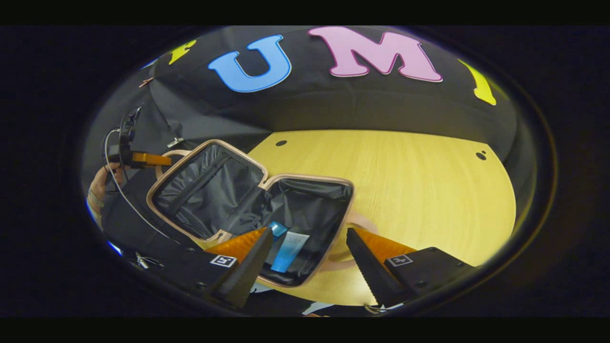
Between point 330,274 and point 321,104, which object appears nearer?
point 330,274

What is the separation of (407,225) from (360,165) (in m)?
0.243

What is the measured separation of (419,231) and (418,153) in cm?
30.1

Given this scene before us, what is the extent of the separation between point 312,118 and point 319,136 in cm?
10.6

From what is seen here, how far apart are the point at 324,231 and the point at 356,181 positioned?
0.172m

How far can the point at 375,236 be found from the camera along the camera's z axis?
0.115 meters

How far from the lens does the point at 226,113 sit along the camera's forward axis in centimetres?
56.3

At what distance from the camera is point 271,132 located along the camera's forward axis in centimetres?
71.5

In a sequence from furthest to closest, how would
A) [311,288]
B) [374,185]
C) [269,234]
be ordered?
[374,185]
[311,288]
[269,234]

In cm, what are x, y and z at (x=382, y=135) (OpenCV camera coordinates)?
(29.8, -21.1, 46.8)

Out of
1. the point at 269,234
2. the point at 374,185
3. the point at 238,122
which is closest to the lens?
the point at 269,234

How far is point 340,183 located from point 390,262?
25.2cm

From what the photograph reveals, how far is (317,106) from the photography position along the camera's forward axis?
0.508m

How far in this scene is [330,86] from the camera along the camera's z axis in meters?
0.396

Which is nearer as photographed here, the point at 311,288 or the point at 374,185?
the point at 311,288

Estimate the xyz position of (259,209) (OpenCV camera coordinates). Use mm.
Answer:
(-119, 78, 358)

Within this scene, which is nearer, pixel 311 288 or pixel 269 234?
pixel 269 234

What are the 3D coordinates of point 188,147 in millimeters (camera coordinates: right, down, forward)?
(-569, -193, 486)

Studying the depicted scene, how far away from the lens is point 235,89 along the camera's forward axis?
442mm

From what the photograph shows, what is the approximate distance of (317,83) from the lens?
39.5 cm

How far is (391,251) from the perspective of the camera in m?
0.082

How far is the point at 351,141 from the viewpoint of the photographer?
0.503 metres

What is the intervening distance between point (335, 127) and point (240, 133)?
471 millimetres
